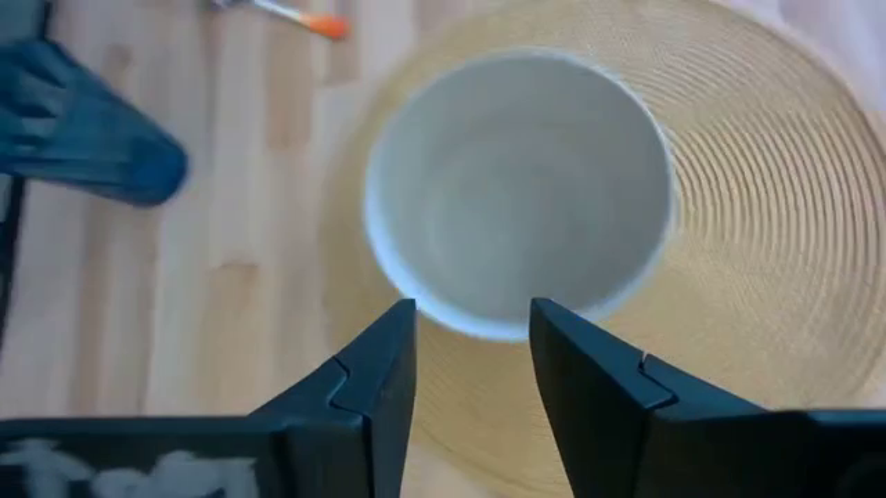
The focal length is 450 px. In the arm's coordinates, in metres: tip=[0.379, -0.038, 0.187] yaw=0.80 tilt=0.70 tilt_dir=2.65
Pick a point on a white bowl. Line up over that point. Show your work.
White bowl: pixel (519, 194)
Spot straight below the gripper: (524, 365)
Offset right in the picture ~ 0.003 m
Offset up in the picture ~ 0.113 m
Picture right, in the arm's axes = (cos(yaw), sin(yaw)) = (cos(0.80), sin(0.80)) = (0.697, 0.717)
Picture up, in the arm's axes = (-sin(yaw), cos(yaw)) = (-0.717, 0.697)
Move = offset right * picture right + offset up * picture up = 0.003 * (0.697, 0.717) + 0.113 * (-0.717, 0.697) = (-0.079, 0.081) m
Target = tip + move = (0.379, -0.038) + (-0.079, 0.081) = (0.300, 0.043) m
Length of the move = sqrt((-0.079)**2 + 0.081**2) = 0.113 m
Lined up before the move (within 0.02 m)? 0.113 >= 0.02, so no
